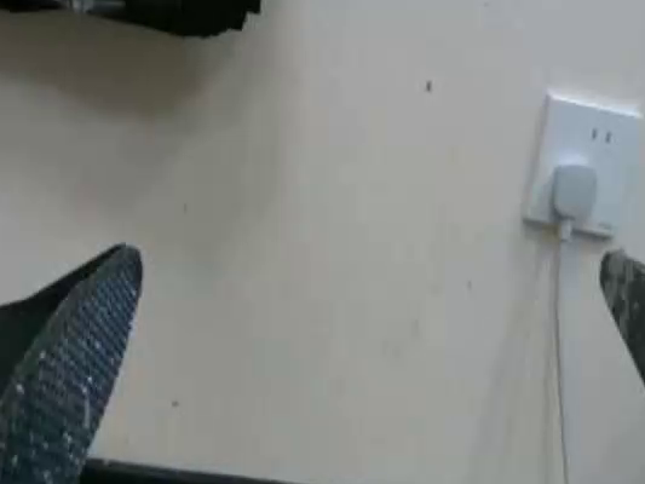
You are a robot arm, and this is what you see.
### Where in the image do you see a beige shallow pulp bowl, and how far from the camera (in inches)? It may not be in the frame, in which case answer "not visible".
not visible

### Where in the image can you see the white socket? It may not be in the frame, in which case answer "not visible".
(588, 156)

